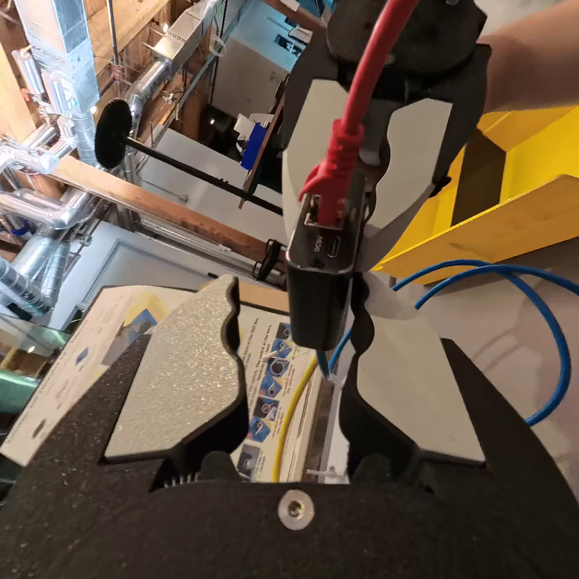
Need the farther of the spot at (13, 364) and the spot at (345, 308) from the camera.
the spot at (13, 364)
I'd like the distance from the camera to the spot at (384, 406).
0.069 m
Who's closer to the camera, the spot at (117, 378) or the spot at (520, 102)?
the spot at (117, 378)
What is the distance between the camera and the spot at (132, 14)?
3.900 m
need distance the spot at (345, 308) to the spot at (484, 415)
0.057 m
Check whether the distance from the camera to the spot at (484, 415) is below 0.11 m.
yes
